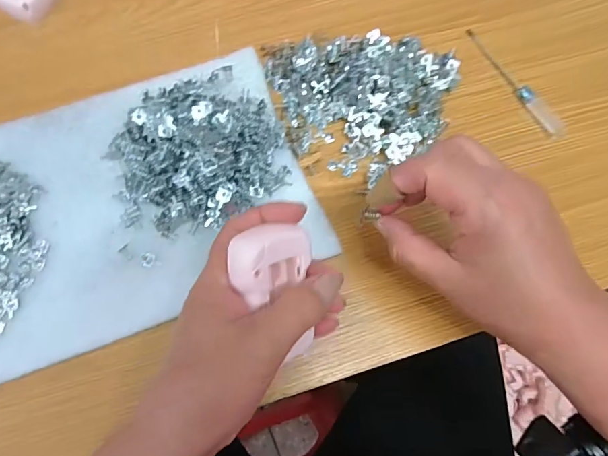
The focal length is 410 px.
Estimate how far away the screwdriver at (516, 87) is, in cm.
34.6
